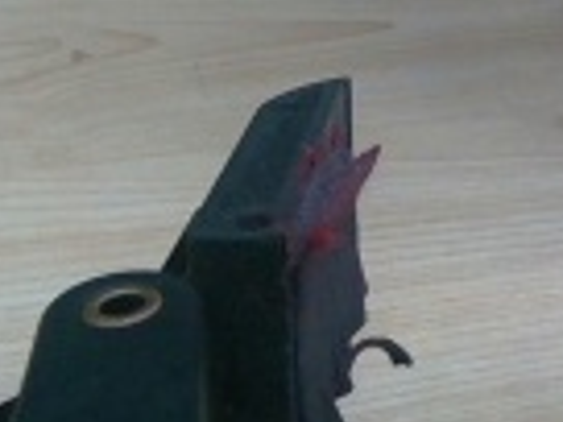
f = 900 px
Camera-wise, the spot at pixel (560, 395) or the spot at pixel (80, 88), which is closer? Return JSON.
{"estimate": "spot at pixel (560, 395)"}

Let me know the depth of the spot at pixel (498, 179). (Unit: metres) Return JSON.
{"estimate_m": 0.234}

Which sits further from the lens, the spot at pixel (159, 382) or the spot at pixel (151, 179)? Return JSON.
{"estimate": "spot at pixel (151, 179)"}

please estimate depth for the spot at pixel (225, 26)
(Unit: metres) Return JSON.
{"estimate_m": 0.273}

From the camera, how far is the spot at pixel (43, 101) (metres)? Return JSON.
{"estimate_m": 0.244}

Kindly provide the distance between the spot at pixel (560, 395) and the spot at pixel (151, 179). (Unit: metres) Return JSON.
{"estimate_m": 0.109}

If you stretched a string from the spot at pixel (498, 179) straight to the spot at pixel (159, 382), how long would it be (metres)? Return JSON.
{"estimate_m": 0.180}

